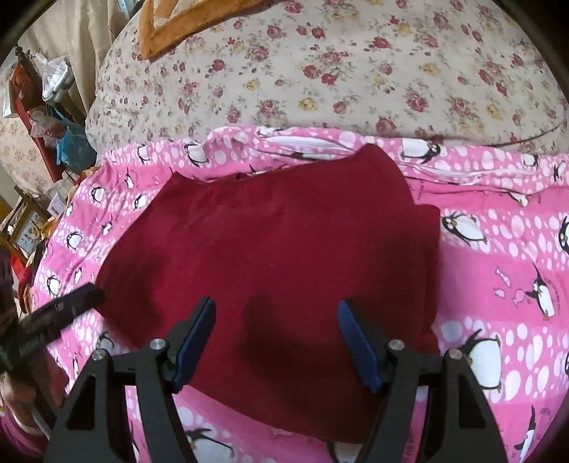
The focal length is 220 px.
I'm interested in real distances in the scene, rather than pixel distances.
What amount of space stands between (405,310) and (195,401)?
0.170 m

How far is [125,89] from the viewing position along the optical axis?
0.368m

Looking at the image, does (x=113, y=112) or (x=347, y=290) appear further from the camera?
(x=113, y=112)

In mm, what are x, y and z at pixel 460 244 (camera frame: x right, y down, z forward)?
(177, 1, 152)

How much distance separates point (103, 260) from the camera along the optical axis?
1.027 feet

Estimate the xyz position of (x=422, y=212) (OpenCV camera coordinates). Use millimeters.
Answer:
(120, -25, 146)

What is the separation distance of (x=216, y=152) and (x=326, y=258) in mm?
240

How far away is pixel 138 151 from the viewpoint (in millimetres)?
388

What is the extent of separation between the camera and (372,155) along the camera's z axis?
19.5 cm

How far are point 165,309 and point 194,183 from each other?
20.7 centimetres

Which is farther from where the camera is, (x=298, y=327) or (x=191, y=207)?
(x=191, y=207)

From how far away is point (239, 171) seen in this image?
0.306m

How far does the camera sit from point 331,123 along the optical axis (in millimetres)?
227

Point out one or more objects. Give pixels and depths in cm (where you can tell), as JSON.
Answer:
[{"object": "pink blanket", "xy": [498, 270]}, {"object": "floral bedsheet", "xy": [355, 71], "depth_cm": 19.9}]

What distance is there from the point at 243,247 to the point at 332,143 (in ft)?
0.510

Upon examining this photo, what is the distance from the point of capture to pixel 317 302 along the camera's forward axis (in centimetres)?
13.5

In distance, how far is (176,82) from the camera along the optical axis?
0.312 meters

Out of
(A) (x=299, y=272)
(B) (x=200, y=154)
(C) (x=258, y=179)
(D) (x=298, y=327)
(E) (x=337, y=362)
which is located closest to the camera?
(E) (x=337, y=362)
